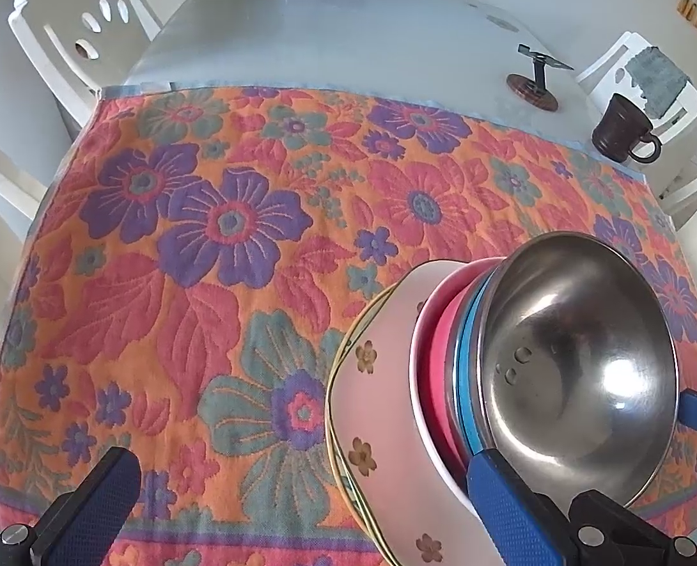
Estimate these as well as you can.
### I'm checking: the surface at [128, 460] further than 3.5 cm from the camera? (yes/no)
yes

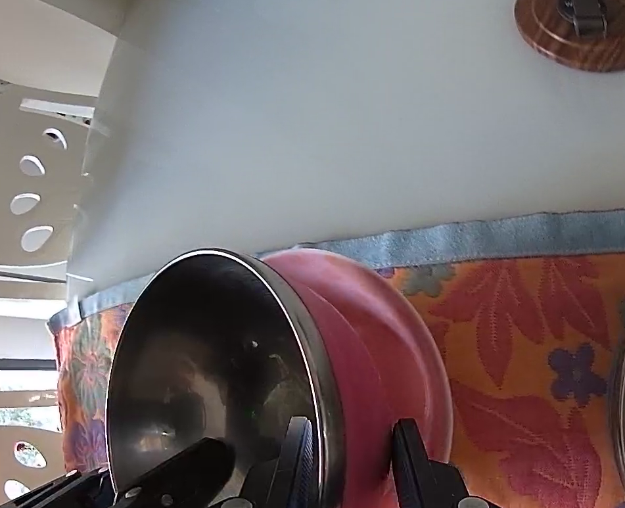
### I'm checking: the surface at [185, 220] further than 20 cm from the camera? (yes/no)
yes

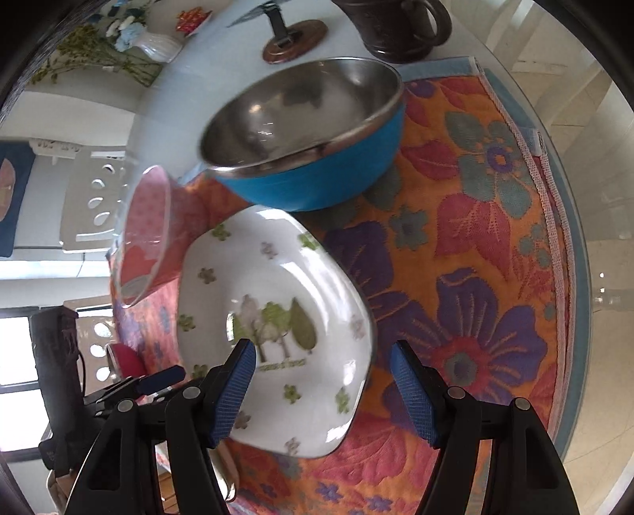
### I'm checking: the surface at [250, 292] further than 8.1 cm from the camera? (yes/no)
yes

